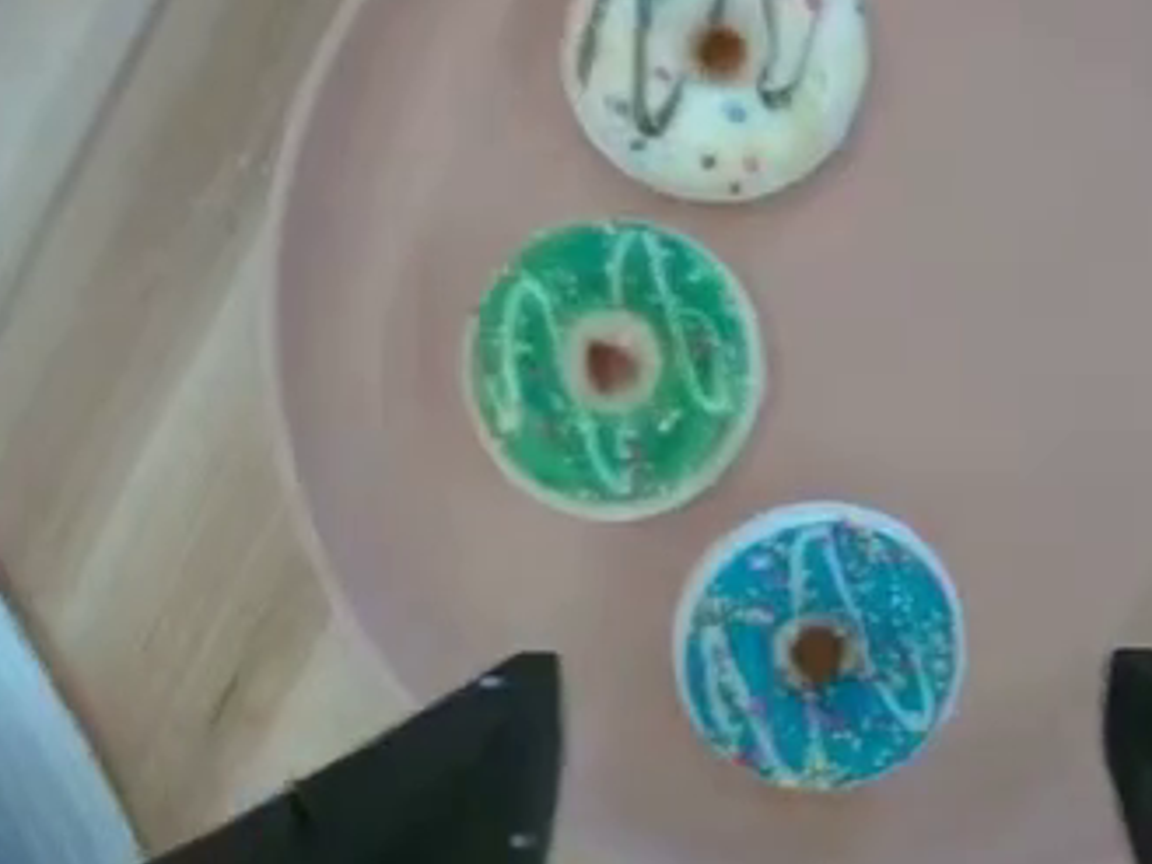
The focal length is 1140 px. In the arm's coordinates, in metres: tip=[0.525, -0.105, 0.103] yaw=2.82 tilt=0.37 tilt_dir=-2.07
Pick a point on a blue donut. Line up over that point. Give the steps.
Blue donut: pixel (821, 571)
Spot straight below the gripper: (770, 635)
Offset right in the image ≈ 0.009 m
Offset up in the image ≈ 0.010 m
Image right, in the arm's axes = (cos(yaw), sin(yaw)) = (cos(2.82), sin(2.82)) = (-0.949, 0.316)
Image up, in the arm's axes = (-sin(yaw), cos(yaw)) = (-0.316, -0.949)
Move = offset right * image right + offset up * image up = 0.009 * (-0.949, 0.316) + 0.010 * (-0.316, -0.949) = (-0.012, -0.007) m
New position = tip + move = (0.525, -0.105) + (-0.012, -0.007) = (0.513, -0.112) m
Distance to move = sqrt((-0.012)^2 + (-0.007)^2) = 0.014 m
Lined up before the move (within 0.02 m)? 0.014 < 0.02, so yes
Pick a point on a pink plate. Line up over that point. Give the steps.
Pink plate: pixel (1108, 278)
Spot straight below the gripper: (770, 635)
Offset right in the image ≈ 0.060 m
Offset up in the image ≈ 0.062 m
Image right, in the arm's axes = (cos(yaw), sin(yaw)) = (cos(2.82), sin(2.82)) = (-0.949, 0.316)
Image up, in the arm's axes = (-sin(yaw), cos(yaw)) = (-0.316, -0.949)
Move = offset right * image right + offset up * image up = 0.060 * (-0.949, 0.316) + 0.062 * (-0.316, -0.949) = (-0.077, -0.040) m
New position = tip + move = (0.525, -0.105) + (-0.077, -0.040) = (0.448, -0.145) m
Distance to move = sqrt((-0.077)^2 + (-0.040)^2) = 0.087 m
Lined up before the move (within 0.02 m)? 0.087 >= 0.02, so no
